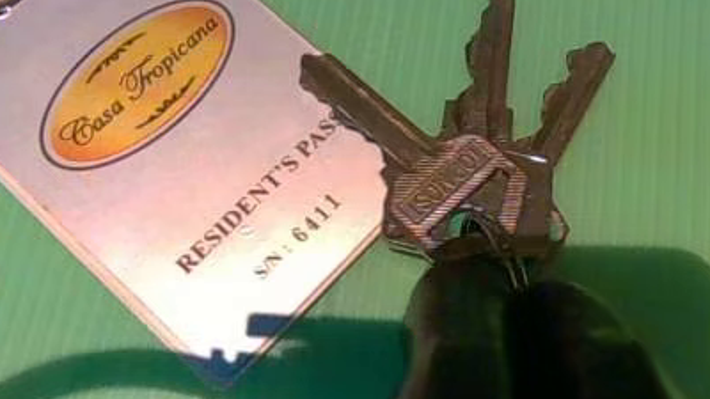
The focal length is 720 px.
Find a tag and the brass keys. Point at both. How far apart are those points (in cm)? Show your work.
Tag: pixel (157, 126), depth ≈ 11.6 cm
Brass keys: pixel (460, 133), depth ≈ 11.5 cm
Difference in the image plane ≈ 4.9 cm
Depth difference = 11.6 - 11.5 = 0.1 cm
Straight-line distance = sqrt(difference in the image plane^2 + depth difference^2) = sqrt(4.9^2 + 0.1^2) = 4.9 cm
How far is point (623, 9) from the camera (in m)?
0.125
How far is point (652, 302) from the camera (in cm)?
11.0
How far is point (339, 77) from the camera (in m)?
0.119
